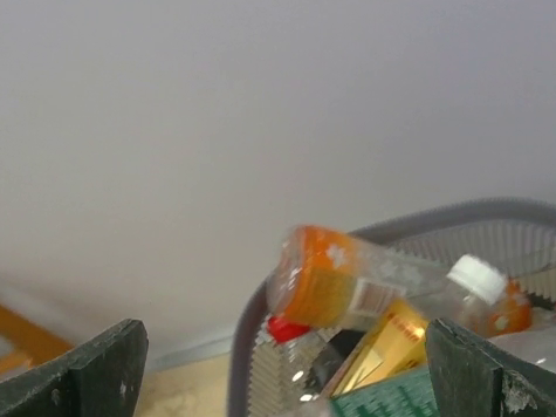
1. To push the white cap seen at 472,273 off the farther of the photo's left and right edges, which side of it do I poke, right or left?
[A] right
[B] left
[A] right
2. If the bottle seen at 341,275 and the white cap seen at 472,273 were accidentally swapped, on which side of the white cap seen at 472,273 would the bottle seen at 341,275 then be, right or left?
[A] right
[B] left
[A] right
